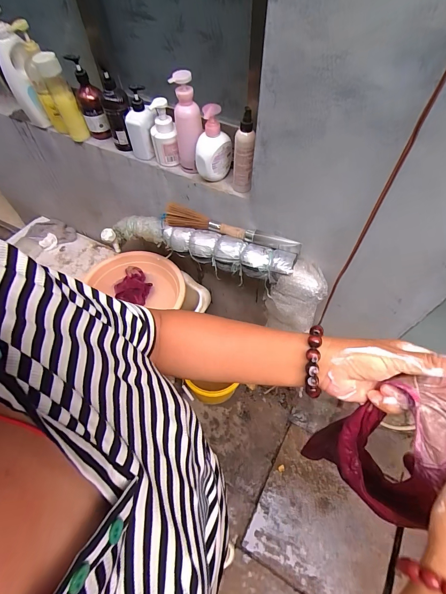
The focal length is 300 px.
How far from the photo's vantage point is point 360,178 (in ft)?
1.993

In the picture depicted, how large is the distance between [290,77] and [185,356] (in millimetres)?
485

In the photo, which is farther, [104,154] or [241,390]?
[241,390]

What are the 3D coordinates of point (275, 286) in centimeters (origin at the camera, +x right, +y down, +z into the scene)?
(14.6, -3.0, 83.3)

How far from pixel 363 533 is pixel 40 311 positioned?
1421mm

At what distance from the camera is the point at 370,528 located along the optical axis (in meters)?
1.122

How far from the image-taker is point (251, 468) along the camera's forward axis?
1.271m

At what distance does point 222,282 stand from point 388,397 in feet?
2.896

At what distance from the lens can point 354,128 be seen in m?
0.527

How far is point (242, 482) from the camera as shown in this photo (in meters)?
1.236

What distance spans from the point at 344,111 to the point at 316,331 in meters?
0.415

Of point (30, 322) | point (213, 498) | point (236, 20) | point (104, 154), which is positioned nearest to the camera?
point (30, 322)

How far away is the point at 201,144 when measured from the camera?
0.730 meters

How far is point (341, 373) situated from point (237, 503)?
1153 millimetres

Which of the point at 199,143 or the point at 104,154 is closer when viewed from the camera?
the point at 199,143

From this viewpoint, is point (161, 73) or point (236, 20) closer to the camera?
point (236, 20)

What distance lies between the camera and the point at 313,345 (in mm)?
308

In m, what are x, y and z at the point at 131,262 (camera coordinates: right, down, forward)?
(-0.359, -0.137, 1.177)

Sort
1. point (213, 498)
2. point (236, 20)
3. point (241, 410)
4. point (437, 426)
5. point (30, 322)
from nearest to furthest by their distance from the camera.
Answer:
point (30, 322) → point (437, 426) → point (213, 498) → point (236, 20) → point (241, 410)

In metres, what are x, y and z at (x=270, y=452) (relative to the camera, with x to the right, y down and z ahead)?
(0.206, 0.670, 1.295)

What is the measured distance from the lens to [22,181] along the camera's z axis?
128.1 centimetres

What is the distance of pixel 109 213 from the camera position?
1171 millimetres

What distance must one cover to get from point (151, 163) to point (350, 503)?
4.627 ft
